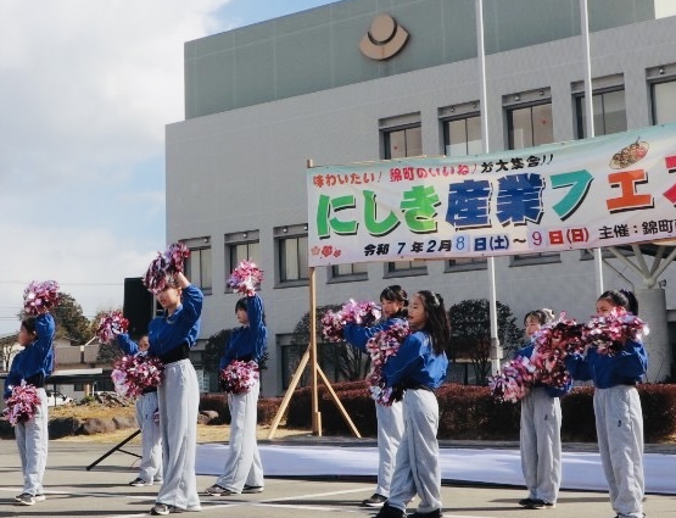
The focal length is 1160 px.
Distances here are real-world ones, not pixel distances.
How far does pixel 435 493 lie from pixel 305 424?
13.2 meters

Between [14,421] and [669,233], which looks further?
[669,233]

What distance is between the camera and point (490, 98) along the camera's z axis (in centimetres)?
3805

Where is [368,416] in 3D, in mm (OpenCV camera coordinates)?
(558, 2868, 21282)

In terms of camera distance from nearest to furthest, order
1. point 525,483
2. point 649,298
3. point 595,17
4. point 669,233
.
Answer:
point 525,483, point 669,233, point 649,298, point 595,17

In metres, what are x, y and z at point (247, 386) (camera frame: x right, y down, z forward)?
(-0.96, 1.37, 12.44)

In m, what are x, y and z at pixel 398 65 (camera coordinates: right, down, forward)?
(2.22, -7.06, 42.06)

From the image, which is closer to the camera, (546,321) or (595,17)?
(546,321)

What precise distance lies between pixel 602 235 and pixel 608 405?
790cm

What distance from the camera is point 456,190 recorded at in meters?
18.5

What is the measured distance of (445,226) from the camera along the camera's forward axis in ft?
60.7

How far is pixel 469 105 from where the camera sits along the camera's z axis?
127 feet

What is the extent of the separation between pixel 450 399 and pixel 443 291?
1835 cm

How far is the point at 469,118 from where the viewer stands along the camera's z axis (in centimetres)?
3900

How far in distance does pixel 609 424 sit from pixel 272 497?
413cm

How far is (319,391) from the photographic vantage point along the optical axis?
2185cm

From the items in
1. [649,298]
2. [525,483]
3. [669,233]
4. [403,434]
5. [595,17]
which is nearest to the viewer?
[403,434]

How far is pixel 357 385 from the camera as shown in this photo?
23163mm

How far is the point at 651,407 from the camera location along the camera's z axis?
18.1 metres

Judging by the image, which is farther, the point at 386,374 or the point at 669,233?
the point at 669,233

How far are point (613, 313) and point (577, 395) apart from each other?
28.8 feet

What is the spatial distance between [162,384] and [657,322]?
74.1 feet

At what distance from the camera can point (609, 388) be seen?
982 cm
